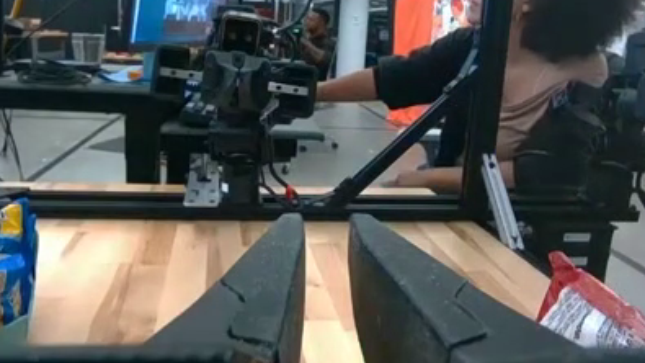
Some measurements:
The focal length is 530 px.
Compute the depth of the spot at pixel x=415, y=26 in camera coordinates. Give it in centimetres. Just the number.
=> 531.1
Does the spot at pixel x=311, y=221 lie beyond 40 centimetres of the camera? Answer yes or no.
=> yes
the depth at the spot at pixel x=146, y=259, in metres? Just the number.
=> 0.619
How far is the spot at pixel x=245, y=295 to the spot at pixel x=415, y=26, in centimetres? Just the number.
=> 555.0
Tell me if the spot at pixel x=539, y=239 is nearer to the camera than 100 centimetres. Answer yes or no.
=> yes
